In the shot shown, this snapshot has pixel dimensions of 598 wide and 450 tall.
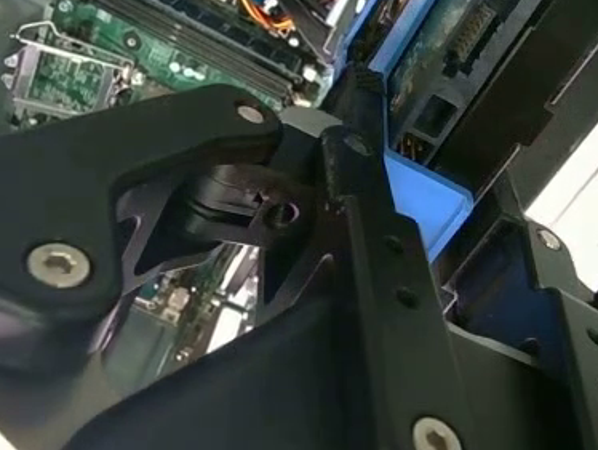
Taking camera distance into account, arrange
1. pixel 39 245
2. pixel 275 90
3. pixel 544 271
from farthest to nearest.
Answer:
pixel 275 90 → pixel 544 271 → pixel 39 245

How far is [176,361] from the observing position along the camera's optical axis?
45.2cm

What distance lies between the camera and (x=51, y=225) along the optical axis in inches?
2.88

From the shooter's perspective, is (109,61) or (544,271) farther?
(109,61)

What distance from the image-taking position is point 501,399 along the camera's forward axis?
3.17 inches

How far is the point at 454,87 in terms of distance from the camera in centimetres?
12.0

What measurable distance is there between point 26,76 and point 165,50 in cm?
8.7

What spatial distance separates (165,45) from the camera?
0.40 metres

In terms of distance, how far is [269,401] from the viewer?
7.0 cm

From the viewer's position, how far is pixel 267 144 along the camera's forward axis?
4.21 inches

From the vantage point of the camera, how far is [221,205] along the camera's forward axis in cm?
10.7

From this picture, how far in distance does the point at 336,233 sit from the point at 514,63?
0.05 meters

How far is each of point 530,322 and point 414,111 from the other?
1.88 inches

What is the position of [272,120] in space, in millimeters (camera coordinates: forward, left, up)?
(110, 4, 18)

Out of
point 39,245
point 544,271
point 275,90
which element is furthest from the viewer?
point 275,90

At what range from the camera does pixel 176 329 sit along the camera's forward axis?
18.74 inches

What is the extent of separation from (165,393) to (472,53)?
84mm

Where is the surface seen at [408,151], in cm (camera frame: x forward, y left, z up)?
(13.1, -2.3, 1.5)

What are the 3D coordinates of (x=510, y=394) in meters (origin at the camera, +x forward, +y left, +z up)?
(0.082, -0.028, -0.022)

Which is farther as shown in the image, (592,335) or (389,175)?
(389,175)

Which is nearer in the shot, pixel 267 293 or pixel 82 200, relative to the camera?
pixel 82 200
